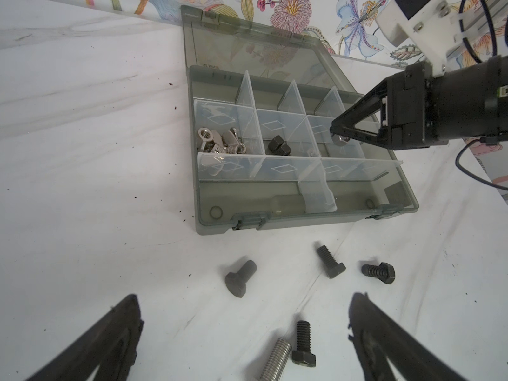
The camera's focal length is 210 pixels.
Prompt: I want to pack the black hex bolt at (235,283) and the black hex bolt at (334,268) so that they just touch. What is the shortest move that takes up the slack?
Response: 8.6 centimetres

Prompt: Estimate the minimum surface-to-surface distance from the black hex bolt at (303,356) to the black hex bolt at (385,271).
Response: 10.2 centimetres

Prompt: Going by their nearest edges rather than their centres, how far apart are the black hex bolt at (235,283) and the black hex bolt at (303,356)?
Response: 6.4 centimetres

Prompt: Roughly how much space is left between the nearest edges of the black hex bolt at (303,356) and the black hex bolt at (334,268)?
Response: 5.4 centimetres

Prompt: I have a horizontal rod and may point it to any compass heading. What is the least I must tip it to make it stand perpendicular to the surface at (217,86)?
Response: 4 degrees

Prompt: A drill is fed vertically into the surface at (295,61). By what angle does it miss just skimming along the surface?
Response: 87 degrees

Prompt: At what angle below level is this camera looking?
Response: 58 degrees

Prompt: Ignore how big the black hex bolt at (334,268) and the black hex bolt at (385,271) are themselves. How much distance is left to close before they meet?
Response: 4.2 centimetres

